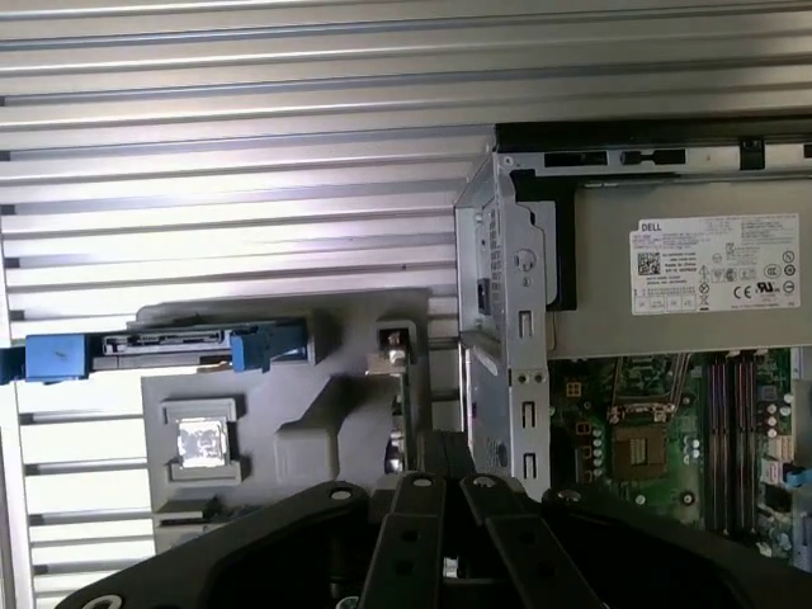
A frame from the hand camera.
The camera sees the processor chip at [201, 437] at a depth of 36.2 cm.
The physical width of the processor chip at [201, 437] comes out to 3.6 cm.
